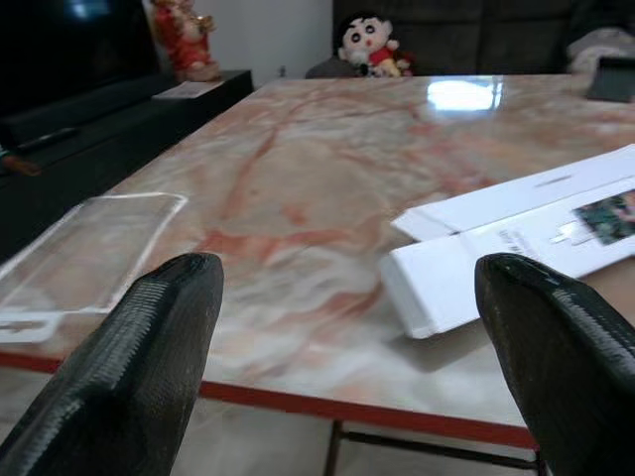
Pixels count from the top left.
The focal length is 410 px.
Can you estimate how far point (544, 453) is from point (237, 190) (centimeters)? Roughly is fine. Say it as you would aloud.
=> Forty-two centimetres.
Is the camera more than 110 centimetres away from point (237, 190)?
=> No.
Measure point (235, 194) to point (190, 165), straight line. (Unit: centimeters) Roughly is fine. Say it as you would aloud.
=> Thirteen centimetres.
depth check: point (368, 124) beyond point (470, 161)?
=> Yes.
